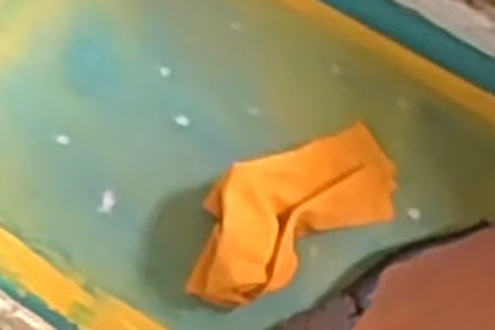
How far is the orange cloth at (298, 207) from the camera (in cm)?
62.7
